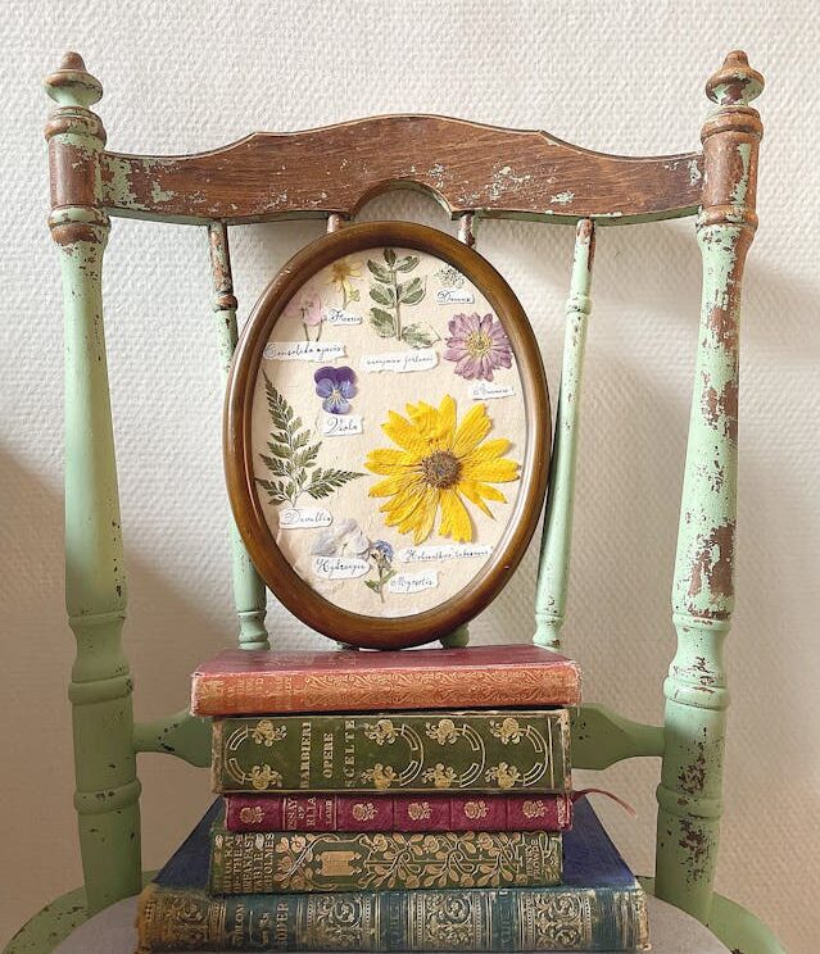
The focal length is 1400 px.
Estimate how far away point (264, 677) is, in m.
0.681
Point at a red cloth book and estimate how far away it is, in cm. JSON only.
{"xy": [384, 678], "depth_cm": 68.1}
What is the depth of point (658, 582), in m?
0.896
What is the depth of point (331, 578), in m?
0.779
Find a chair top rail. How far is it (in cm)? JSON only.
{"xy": [403, 160], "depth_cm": 79.6}
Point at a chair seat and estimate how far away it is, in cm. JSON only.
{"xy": [122, 932], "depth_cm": 68.5}
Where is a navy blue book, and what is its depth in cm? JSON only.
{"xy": [403, 914], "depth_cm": 66.3}
